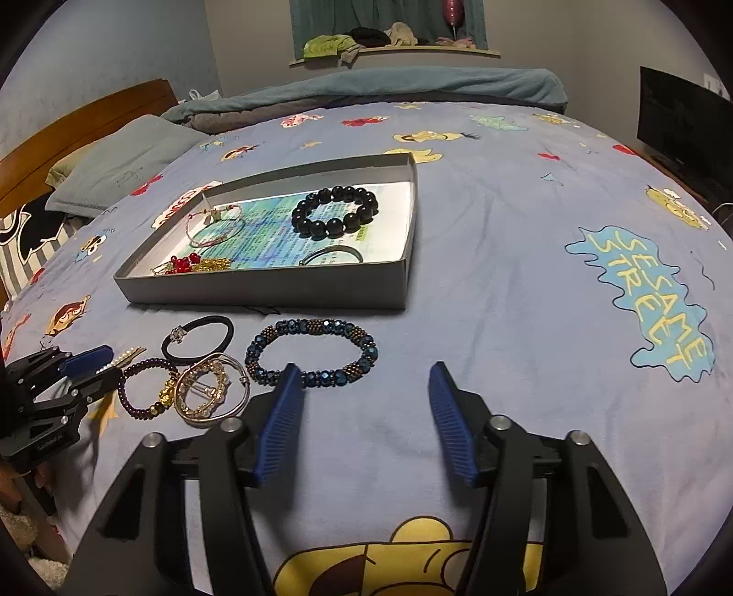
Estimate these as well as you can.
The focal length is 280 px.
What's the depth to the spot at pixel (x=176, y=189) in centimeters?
roughly 50.1 centimeters
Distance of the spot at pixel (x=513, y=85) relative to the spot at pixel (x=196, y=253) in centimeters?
roughly 115.8 centimeters
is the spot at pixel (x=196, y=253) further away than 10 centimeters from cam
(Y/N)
Y
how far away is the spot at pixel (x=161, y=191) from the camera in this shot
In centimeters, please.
roughly 51.4 centimeters
